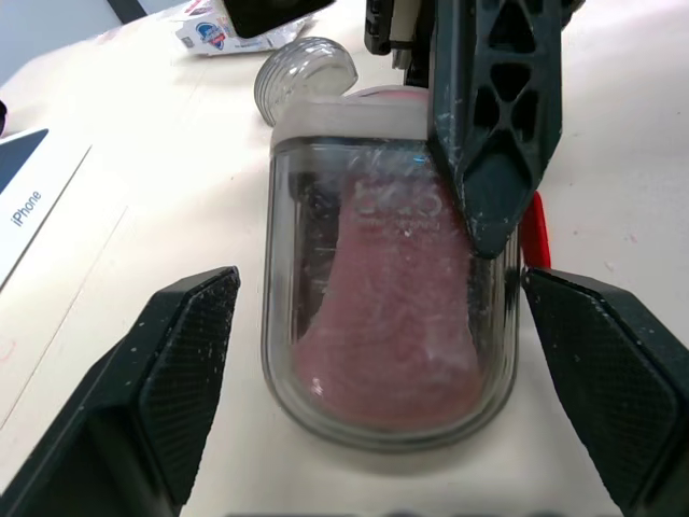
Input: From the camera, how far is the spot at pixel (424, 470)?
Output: 4.3 inches.
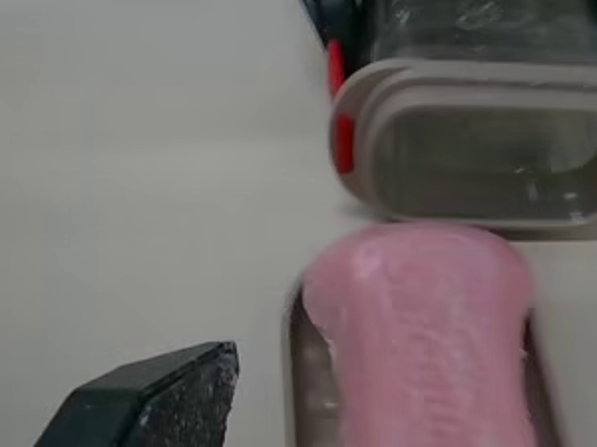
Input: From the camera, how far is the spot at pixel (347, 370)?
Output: 5.7 inches.
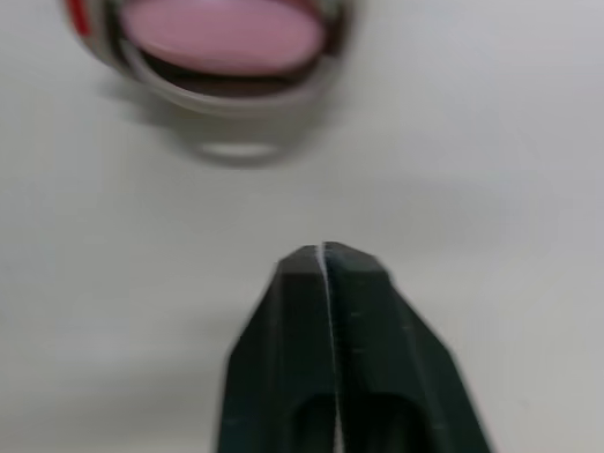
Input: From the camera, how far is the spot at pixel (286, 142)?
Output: 5.6 inches.
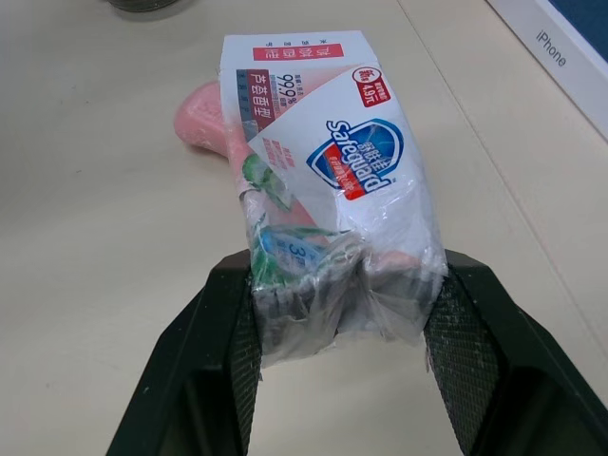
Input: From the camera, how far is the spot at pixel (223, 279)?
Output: 2.9 inches.
